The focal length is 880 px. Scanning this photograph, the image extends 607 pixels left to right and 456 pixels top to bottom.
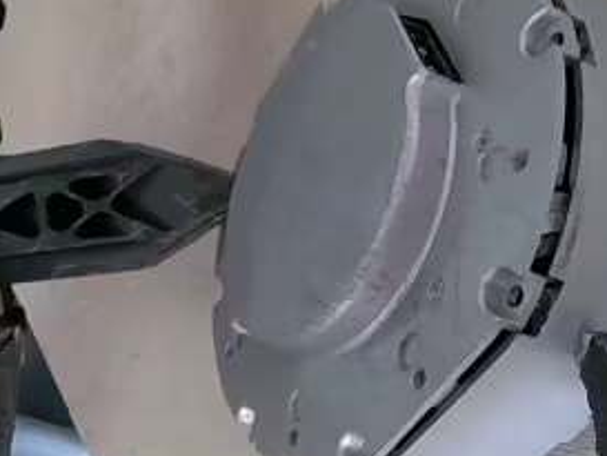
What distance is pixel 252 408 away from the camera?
0.517ft

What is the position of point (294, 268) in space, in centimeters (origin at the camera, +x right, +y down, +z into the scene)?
(-0.2, 0.7, 15.0)

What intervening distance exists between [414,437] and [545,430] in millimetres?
21

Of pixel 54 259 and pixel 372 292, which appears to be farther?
pixel 54 259

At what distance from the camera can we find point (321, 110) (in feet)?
0.51

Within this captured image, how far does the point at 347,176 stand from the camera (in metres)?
0.14

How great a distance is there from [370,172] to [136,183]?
2.35 inches

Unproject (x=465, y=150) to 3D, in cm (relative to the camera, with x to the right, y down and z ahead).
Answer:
(2.3, -1.1, 12.7)

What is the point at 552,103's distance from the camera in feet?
0.38

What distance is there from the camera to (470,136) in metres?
0.13

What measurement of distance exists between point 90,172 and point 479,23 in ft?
0.27

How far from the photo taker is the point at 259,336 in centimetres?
15.5

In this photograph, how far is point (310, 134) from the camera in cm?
15.8

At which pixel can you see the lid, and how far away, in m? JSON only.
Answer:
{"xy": [390, 205], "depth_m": 0.129}

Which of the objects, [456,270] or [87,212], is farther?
[87,212]

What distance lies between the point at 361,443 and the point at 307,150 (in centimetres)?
5.3

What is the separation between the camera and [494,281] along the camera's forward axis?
0.12 metres
